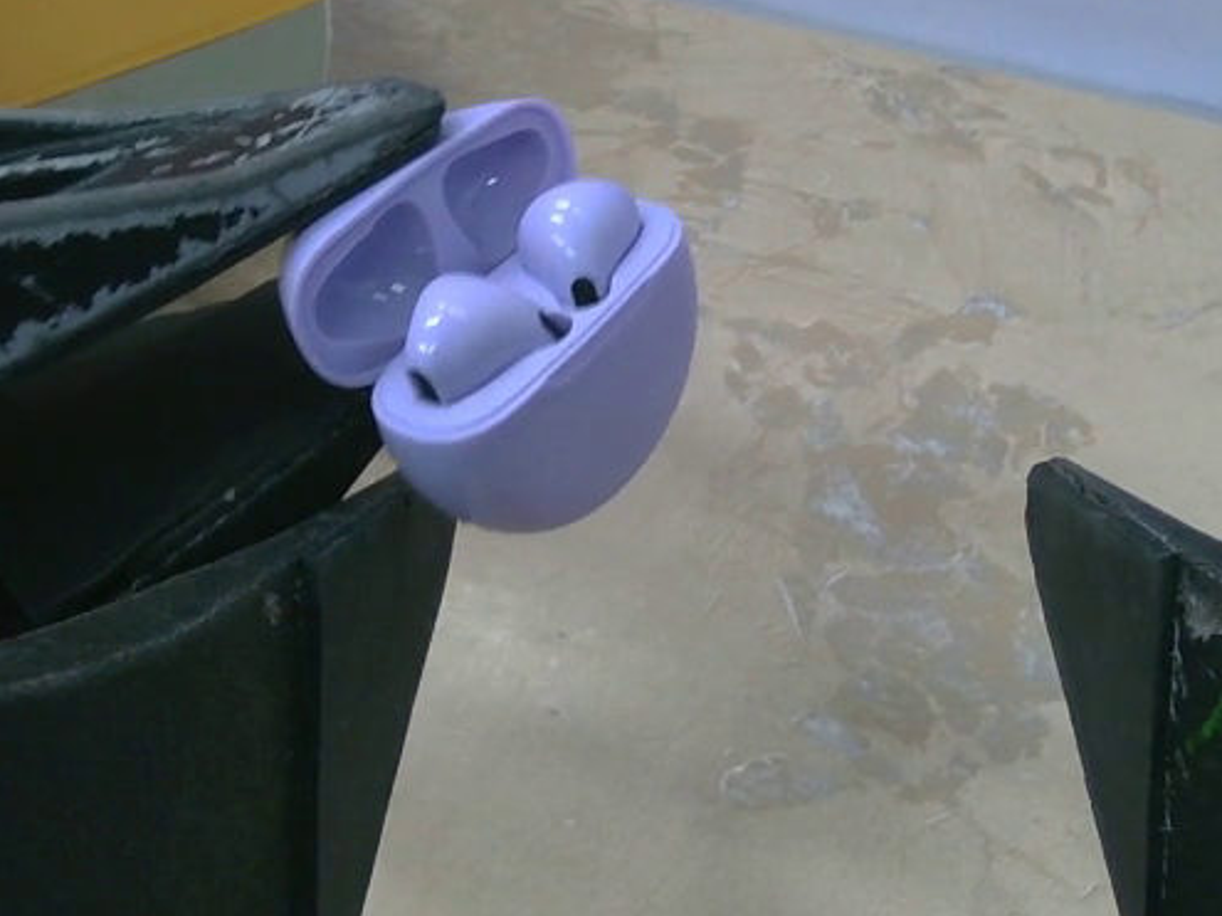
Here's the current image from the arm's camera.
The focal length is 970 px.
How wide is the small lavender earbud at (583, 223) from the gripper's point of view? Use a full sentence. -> From the image, the width of the small lavender earbud at (583, 223) is estimated at 14 mm.
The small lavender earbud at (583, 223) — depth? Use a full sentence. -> The camera is separated from the small lavender earbud at (583, 223) by 119 mm.
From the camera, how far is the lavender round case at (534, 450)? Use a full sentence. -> Along the camera's viewing axis, the lavender round case at (534, 450) is 113 mm out.
